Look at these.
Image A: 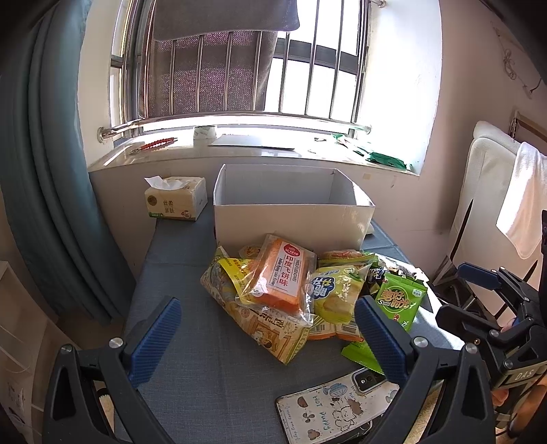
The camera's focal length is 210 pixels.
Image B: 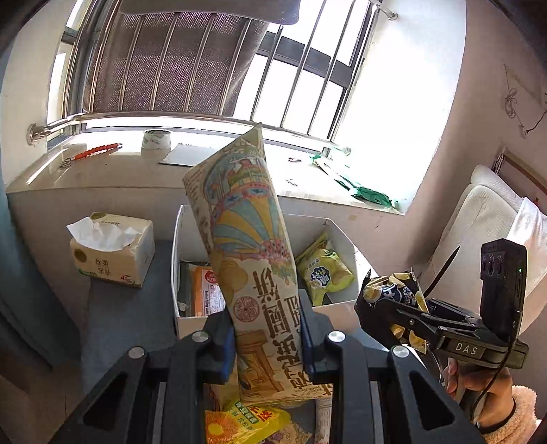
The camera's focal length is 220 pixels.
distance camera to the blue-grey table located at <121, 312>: 25 centimetres
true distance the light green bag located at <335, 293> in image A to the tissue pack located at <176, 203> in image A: 39 centimetres
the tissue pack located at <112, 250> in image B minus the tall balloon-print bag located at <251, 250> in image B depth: 14 centimetres
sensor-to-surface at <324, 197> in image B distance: 54 centimetres
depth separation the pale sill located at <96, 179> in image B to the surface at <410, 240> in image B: 49 centimetres
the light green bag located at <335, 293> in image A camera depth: 23 centimetres
